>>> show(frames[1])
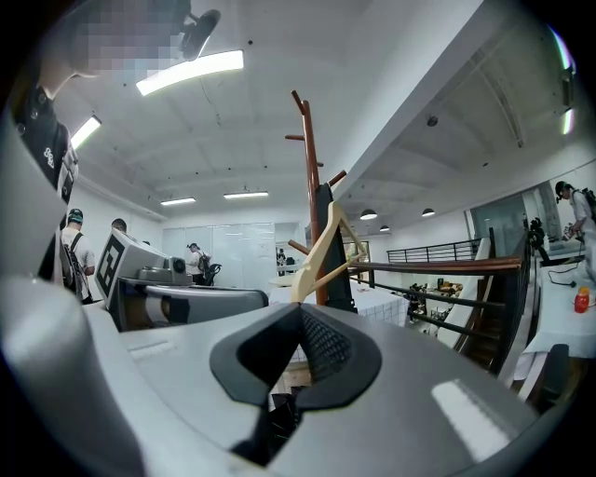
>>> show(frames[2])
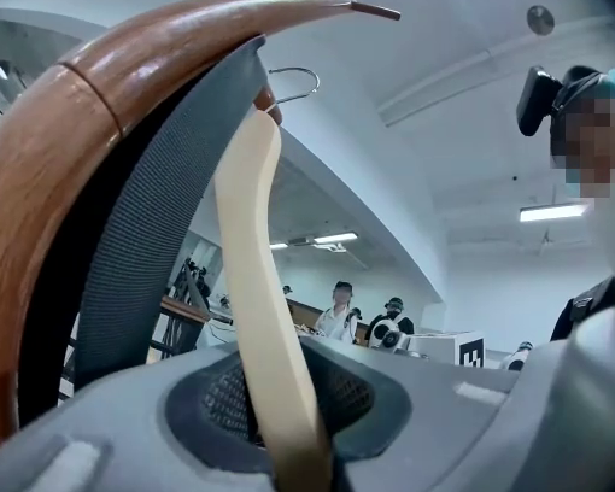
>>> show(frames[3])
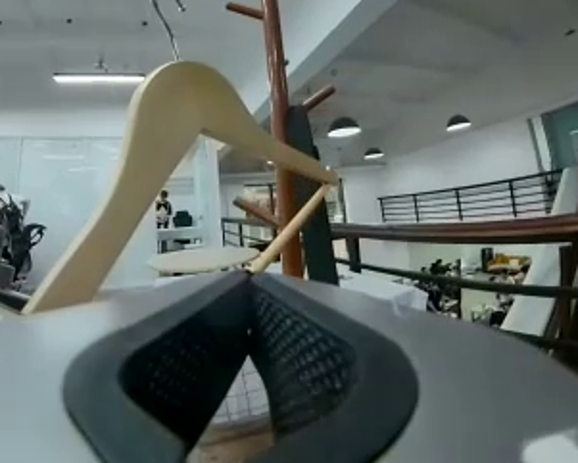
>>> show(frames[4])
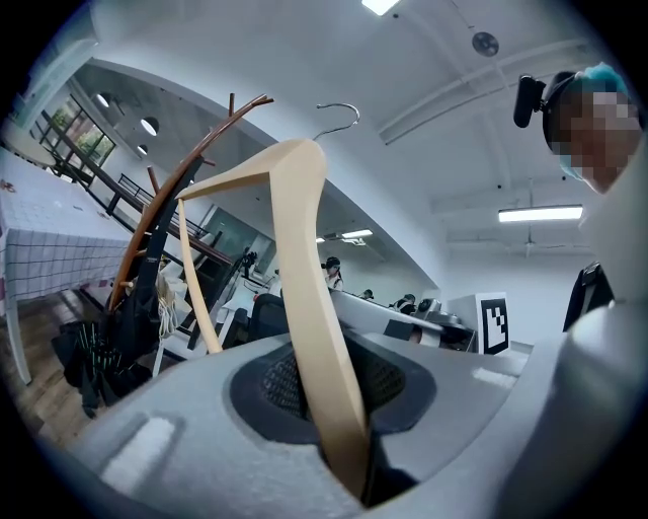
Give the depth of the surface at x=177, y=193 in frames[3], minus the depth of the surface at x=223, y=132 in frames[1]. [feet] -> 9.1
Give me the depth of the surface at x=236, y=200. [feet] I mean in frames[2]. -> 0.3
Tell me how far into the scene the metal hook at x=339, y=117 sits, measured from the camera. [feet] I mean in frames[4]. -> 5.2
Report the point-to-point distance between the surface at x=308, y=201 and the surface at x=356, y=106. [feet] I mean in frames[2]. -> 7.3
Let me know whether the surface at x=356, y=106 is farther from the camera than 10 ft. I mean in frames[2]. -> no
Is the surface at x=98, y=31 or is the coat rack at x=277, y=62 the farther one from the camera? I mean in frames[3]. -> surface at x=98, y=31
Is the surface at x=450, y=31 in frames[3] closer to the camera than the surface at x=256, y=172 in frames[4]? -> no
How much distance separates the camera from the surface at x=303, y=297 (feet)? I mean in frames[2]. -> 16.8
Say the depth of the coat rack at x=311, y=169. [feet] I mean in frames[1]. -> 1.3
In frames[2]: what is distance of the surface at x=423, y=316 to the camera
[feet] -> 9.6
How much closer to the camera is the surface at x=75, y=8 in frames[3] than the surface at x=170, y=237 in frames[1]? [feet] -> 6.5
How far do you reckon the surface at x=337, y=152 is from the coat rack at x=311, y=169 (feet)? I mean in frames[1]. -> 6.8
